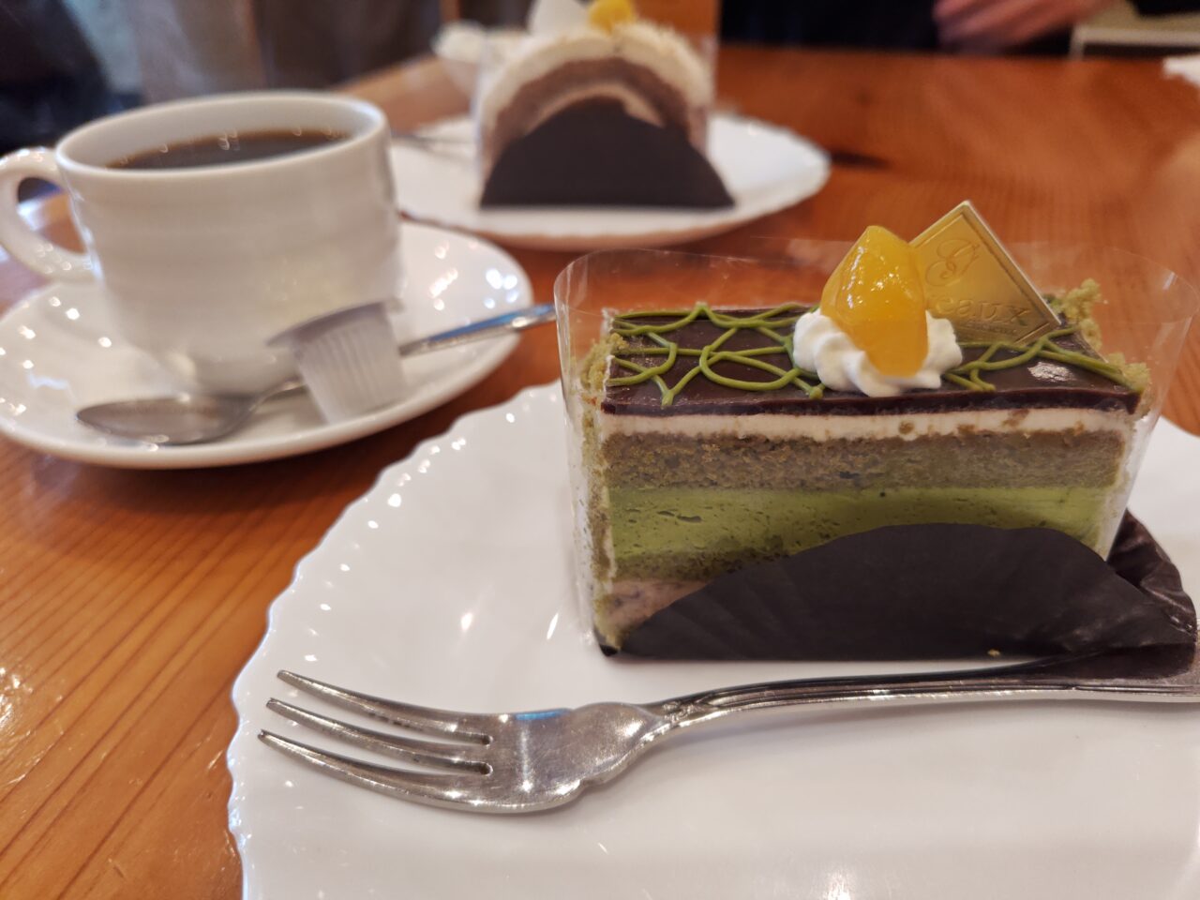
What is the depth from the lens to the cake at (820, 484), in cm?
14.7
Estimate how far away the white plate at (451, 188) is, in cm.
35.7
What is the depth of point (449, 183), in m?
0.346
